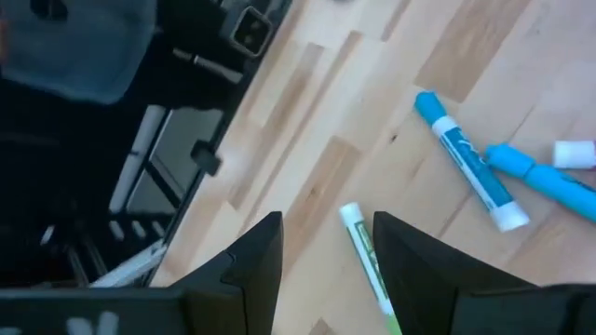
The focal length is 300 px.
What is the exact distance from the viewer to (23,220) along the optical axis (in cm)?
51.5

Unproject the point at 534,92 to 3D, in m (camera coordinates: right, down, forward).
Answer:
(0.169, -0.055, 0.214)

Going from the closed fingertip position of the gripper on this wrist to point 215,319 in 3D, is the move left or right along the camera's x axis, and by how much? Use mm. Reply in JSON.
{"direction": "left", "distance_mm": 23}

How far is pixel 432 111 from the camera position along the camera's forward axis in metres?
0.238

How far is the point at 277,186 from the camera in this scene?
1.081 ft

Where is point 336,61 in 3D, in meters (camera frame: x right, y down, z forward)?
(0.038, -0.110, 0.311)

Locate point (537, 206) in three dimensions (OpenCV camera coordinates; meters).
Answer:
(0.163, 0.026, 0.204)

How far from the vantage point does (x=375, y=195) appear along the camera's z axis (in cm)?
26.8

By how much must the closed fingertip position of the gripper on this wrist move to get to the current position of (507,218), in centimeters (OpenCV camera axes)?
(12.9, 1.5, 9.1)

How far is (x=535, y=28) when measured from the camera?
220 mm

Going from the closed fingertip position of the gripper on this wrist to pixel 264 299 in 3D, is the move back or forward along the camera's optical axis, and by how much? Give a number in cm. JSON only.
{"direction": "back", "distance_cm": 3.5}

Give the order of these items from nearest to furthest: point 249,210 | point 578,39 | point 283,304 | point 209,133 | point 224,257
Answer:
point 224,257
point 578,39
point 283,304
point 249,210
point 209,133

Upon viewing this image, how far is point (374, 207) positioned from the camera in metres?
0.267

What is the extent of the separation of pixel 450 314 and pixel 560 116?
8.51 inches

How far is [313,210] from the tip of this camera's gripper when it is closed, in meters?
0.194

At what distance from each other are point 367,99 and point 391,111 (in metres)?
0.027

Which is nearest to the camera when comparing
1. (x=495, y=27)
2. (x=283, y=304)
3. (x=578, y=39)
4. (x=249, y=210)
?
(x=578, y=39)

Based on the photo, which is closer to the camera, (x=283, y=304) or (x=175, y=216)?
(x=283, y=304)

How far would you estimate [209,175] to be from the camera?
0.396 m

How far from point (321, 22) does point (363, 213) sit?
21.0cm

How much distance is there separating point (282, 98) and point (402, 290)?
0.290 meters

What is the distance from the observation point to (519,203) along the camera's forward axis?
0.210 meters

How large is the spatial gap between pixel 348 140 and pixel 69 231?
1.836 feet

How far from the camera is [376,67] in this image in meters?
0.285

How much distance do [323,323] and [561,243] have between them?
0.195 metres

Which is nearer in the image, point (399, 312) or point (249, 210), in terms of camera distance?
point (399, 312)

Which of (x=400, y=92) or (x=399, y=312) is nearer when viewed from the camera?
(x=399, y=312)
